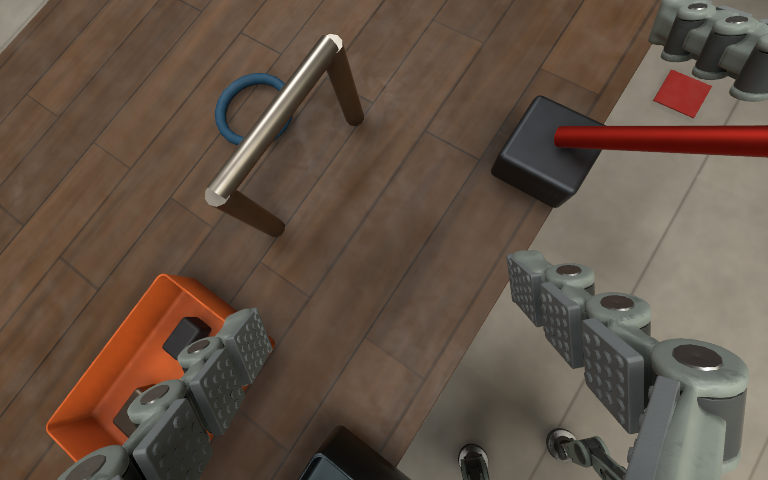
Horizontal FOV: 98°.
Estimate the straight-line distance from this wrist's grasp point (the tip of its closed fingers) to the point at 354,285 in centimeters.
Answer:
30.5

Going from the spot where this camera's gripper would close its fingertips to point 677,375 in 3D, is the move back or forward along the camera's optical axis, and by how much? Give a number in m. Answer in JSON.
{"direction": "back", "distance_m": 0.080}

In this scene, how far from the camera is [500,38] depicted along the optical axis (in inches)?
19.81

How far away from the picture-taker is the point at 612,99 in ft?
1.520

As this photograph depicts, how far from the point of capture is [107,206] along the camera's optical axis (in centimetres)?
51.6

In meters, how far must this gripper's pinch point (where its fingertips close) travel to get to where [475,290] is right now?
0.307

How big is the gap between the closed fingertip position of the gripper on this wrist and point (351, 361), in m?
0.309

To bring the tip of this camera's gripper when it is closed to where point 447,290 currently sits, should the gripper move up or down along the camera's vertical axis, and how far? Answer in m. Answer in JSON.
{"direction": "down", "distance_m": 0.036}

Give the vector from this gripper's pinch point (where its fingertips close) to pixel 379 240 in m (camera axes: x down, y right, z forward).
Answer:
(-0.028, -0.006, 0.310)

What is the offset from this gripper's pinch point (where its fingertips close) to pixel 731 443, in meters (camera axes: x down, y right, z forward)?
(0.012, 0.069, -0.080)

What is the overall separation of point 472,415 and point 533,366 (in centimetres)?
25.8

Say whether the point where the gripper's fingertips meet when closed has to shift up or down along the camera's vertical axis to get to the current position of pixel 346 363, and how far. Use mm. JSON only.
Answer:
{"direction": "down", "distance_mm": 128}

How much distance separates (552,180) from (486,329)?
865 mm

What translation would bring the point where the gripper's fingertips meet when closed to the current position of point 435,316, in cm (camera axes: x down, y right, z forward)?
(6.8, 6.5, 28.0)

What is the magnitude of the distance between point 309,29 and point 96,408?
2.066 feet

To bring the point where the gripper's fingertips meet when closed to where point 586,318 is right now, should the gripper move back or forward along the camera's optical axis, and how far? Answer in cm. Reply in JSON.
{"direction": "back", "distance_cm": 4.7}

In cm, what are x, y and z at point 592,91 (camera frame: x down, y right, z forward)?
(-20.7, 29.1, 46.9)

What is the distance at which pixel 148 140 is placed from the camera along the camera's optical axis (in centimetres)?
53.4

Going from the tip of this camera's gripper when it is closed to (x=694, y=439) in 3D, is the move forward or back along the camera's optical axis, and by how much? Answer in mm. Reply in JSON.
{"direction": "back", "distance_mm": 87}

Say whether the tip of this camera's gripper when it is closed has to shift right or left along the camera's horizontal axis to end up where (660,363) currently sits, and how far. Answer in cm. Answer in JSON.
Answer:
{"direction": "right", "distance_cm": 5.8}
